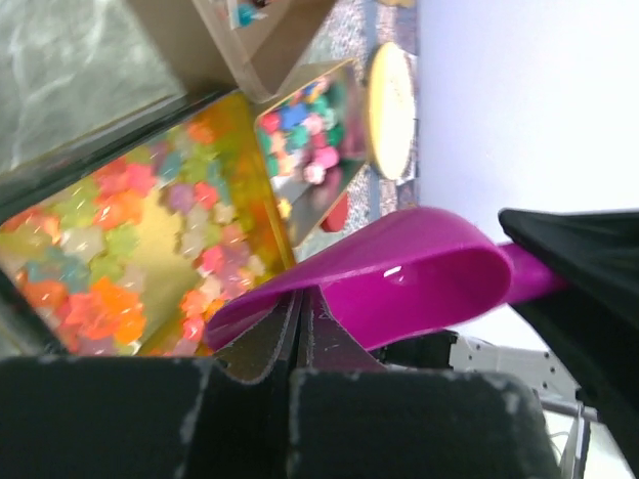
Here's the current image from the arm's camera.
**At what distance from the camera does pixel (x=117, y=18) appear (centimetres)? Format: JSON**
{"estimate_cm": 23.4}

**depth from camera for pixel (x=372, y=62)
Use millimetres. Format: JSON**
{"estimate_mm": 560}

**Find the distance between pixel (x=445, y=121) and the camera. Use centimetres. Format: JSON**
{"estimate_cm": 81.0}

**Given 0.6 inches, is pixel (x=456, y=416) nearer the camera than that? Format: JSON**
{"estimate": false}

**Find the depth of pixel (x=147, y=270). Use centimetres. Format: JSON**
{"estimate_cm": 25.7}

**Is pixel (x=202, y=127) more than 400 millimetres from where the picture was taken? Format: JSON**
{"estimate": false}

